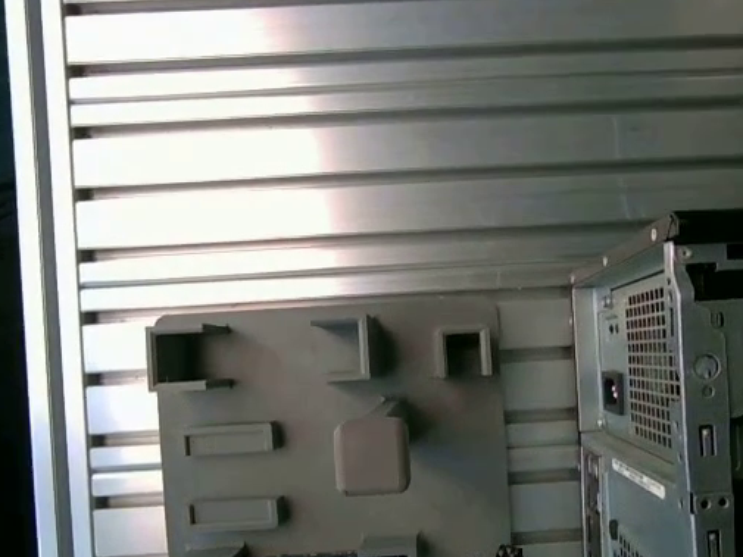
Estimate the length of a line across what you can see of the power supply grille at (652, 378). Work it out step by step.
Physical size ≈ 7.4 cm
Endpoints: (650, 290), (655, 443)
Size in pixels = √((655 - 650)² + (443 - 290)²) = 153 px
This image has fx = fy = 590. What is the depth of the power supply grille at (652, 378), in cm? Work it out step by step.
Distance from the camera = focal length · physical size / size in pixels = 590 · 7.4 / 153 = 28.5 cm
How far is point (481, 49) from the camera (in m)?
0.377
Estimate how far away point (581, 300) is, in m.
0.369
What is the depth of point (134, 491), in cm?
37.4
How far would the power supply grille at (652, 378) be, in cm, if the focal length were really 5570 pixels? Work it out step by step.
Distance from the camera = focal length · physical size / size in pixels = 5570 · 7.4 / 153 = 269.4 cm
